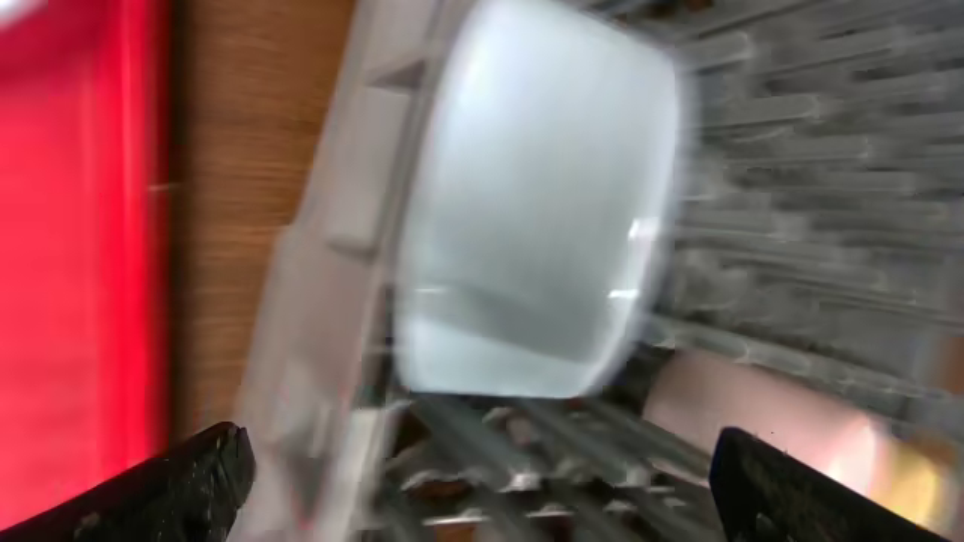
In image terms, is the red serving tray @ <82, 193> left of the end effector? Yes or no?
yes
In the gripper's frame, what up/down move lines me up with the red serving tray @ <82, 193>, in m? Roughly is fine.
up 0.03
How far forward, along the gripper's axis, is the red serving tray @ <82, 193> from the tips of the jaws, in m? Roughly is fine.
0.08
